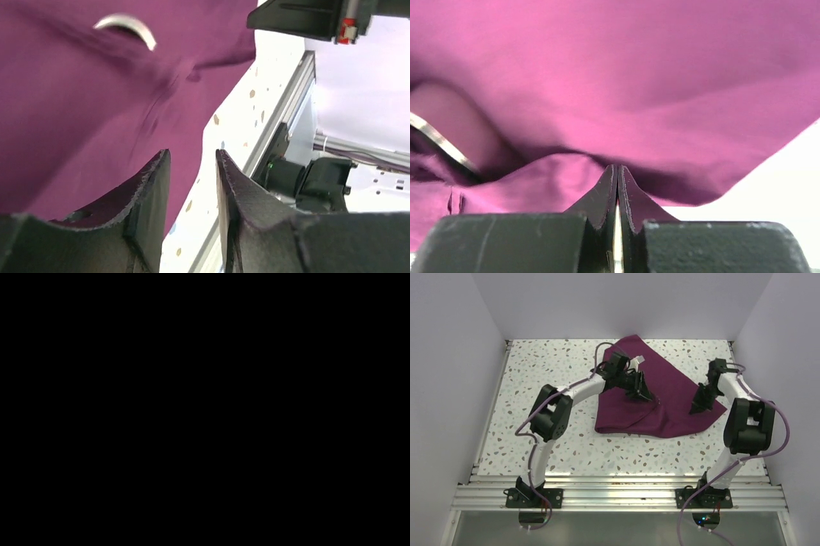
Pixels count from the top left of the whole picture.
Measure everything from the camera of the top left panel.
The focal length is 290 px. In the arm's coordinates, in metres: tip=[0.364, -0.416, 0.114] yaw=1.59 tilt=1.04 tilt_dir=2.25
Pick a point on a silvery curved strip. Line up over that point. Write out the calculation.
Silvery curved strip: pixel (129, 20)
Where the gripper would land: (82, 114)
Offset right in the picture ≈ 0.045 m
Offset up in the picture ≈ 0.065 m
Picture right, in the arm's axes = (cos(yaw), sin(yaw)) = (cos(1.59), sin(1.59)) = (-0.019, 1.000)
Picture up, in the arm's axes = (-sin(yaw), cos(yaw)) = (-1.000, -0.019)
Move = offset right * picture right + offset up * picture up = 0.045 * (-0.019, 1.000) + 0.065 * (-1.000, -0.019) = (-0.066, 0.044) m
Target = tip + move = (0.364, -0.416) + (-0.066, 0.044) = (0.298, -0.372) m
Length of the move = sqrt((-0.066)^2 + 0.044^2) = 0.079 m
Lined up before the move (within 0.02 m)? 0.079 >= 0.02, so no
